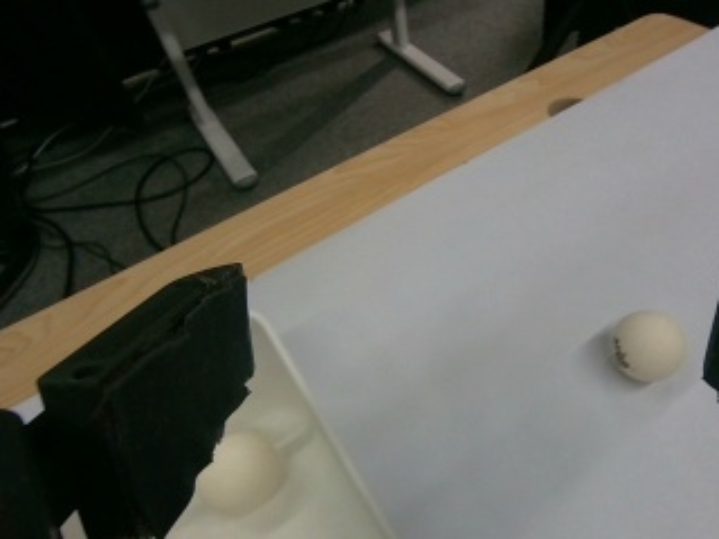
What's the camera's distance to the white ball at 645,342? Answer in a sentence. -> Seen from the camera, the white ball at 645,342 lies at a depth of 10 in.
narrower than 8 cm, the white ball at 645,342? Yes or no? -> yes
